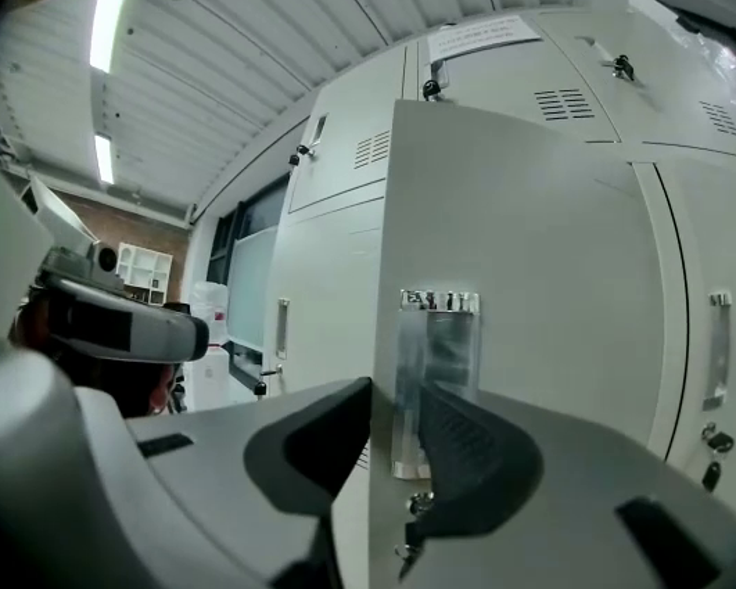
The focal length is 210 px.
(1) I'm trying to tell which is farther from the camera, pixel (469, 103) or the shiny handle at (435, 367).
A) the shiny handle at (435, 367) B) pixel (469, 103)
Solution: B)
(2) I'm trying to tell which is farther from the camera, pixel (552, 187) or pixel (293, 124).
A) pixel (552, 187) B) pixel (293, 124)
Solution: B)
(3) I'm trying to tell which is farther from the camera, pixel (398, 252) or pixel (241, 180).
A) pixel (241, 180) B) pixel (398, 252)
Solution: A)
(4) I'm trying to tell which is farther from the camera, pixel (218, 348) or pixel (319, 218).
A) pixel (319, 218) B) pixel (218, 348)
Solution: B)
